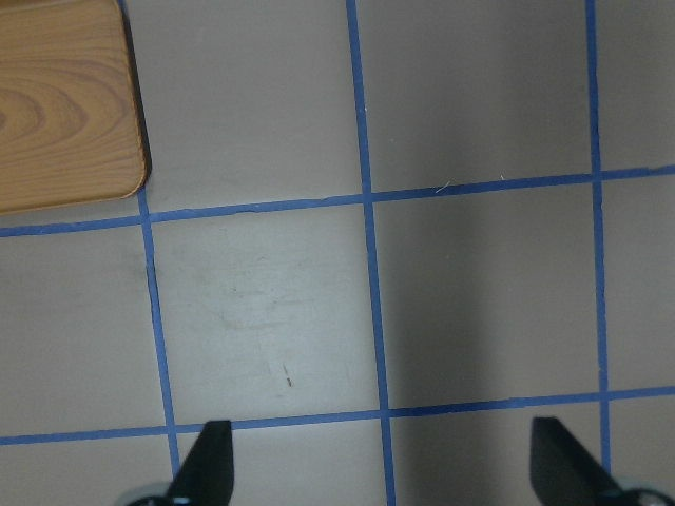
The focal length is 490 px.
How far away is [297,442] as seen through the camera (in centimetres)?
55.0

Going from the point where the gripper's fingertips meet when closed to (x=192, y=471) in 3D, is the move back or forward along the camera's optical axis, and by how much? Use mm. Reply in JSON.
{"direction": "back", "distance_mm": 44}

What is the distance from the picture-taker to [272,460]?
553 mm

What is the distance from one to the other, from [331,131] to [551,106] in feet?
0.754

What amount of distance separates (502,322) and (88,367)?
464 millimetres

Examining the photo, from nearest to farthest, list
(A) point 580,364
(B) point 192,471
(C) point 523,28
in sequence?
(B) point 192,471
(C) point 523,28
(A) point 580,364

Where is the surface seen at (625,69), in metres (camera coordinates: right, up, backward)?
(0.293, 0.189, -0.501)

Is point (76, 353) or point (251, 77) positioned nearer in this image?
point (251, 77)

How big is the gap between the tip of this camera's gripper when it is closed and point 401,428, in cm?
41.3

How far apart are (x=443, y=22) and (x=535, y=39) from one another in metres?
0.096

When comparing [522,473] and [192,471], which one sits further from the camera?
[522,473]

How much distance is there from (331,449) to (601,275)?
352 millimetres

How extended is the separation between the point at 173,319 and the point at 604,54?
1.762 feet

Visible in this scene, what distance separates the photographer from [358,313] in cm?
53.4

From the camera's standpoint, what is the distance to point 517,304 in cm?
52.8

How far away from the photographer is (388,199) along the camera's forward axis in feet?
1.709

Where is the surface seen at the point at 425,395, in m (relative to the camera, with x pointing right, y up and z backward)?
(0.092, -0.159, -0.541)

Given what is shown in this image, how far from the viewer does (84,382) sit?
1.803 feet

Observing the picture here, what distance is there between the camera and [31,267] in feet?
1.766

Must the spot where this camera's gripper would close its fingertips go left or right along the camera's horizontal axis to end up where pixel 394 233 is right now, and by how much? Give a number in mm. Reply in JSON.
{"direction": "right", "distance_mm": 45}

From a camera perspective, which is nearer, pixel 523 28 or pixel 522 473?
pixel 523 28

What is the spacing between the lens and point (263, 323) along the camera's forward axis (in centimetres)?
53.8

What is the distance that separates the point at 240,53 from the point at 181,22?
69mm

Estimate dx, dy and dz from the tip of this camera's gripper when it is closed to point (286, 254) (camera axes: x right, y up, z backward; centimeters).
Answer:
(-7.2, 5.6, -36.9)

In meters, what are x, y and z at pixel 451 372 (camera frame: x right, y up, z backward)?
(0.121, -0.133, -0.538)

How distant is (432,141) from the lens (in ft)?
1.685

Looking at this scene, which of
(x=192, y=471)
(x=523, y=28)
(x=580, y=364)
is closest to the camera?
(x=192, y=471)
